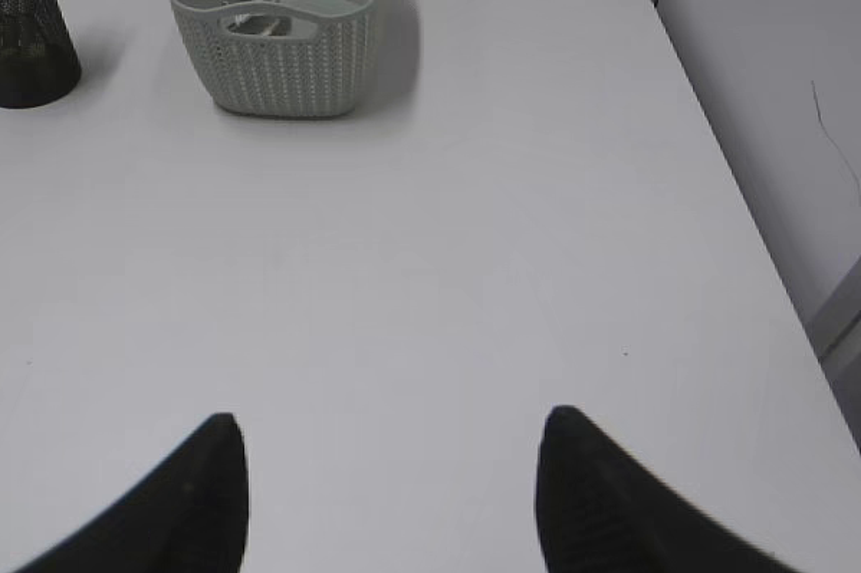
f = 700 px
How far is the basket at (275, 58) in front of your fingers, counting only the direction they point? 41.1cm
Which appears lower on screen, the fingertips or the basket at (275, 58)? The fingertips
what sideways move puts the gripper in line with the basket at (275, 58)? Left by 7.4cm
